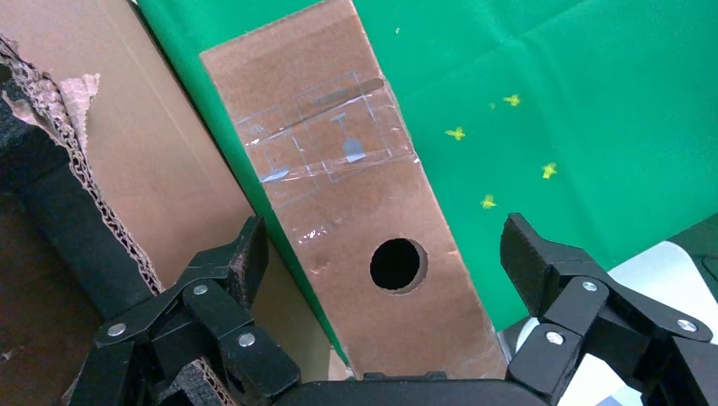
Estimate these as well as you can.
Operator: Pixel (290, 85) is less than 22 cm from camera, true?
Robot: yes
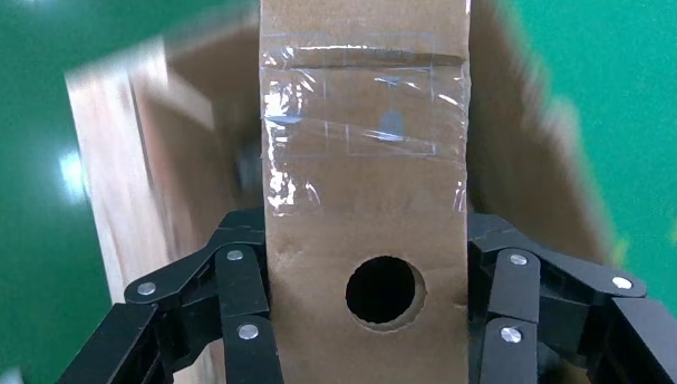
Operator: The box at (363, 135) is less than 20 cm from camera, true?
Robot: yes
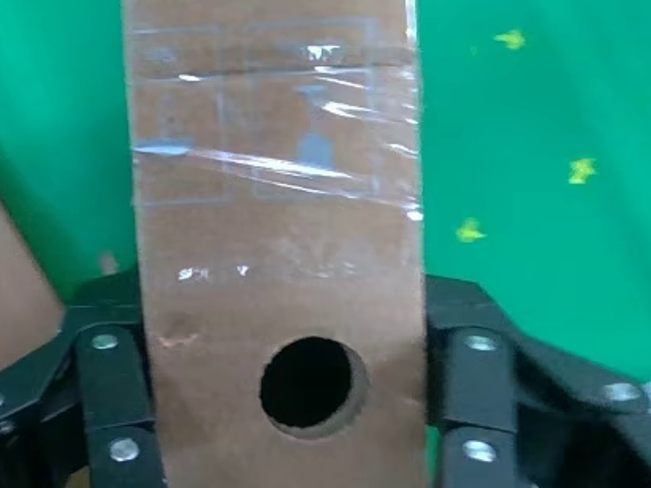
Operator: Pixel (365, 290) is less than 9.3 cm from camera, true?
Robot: no
